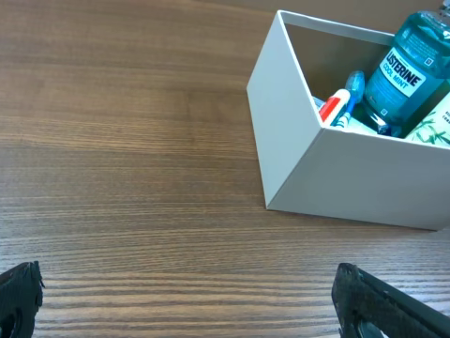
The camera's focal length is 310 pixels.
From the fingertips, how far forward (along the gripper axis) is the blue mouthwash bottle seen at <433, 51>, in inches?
9.2 in
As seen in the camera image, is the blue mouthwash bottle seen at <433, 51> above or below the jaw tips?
above
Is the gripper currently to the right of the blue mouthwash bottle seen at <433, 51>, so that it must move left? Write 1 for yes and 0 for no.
0
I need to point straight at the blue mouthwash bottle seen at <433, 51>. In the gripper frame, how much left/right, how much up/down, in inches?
right 9.0 in, up 1.9 in
